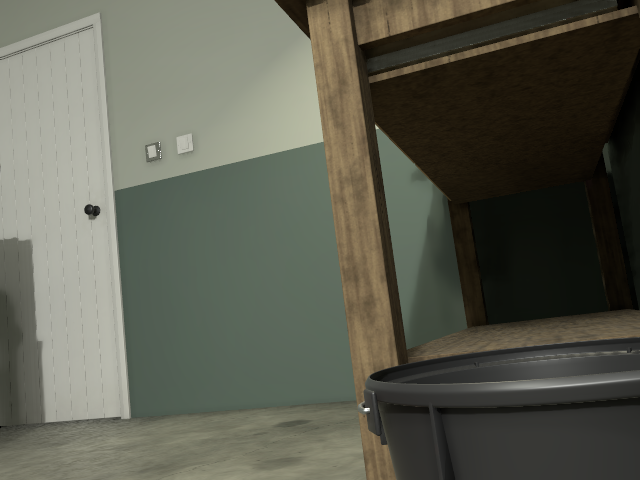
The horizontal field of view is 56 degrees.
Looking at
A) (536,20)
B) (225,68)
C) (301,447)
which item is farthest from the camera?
(225,68)

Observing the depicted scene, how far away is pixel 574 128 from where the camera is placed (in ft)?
4.602

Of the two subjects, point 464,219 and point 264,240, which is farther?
point 264,240

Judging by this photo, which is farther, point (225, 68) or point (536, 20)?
point (225, 68)

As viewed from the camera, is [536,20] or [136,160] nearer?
[536,20]

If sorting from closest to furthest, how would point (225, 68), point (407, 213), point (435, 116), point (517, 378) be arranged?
point (517, 378) < point (435, 116) < point (407, 213) < point (225, 68)

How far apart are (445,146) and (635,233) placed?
881 mm

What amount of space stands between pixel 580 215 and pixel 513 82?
4.325 feet

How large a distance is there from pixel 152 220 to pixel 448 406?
2.685 meters

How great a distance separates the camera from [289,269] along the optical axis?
2.607 m

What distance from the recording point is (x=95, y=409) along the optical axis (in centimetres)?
290.1

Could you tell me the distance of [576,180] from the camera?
2034mm

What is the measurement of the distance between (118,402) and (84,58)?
1.762 meters

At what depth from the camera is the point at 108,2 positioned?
10.195 feet

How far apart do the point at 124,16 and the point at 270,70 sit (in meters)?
0.916

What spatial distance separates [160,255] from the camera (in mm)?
2849

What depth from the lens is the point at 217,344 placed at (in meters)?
2.697

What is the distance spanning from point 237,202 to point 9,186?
1.398 meters

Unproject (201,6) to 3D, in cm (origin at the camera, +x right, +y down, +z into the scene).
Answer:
(-57.2, -112.7, 289.9)

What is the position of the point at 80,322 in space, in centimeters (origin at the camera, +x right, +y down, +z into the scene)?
(-118.9, 41.0, 298.2)

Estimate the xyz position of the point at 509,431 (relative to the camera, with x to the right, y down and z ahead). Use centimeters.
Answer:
(10.7, 10.8, 33.8)

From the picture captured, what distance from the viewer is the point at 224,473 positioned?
1405 millimetres

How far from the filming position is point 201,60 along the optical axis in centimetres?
287.0
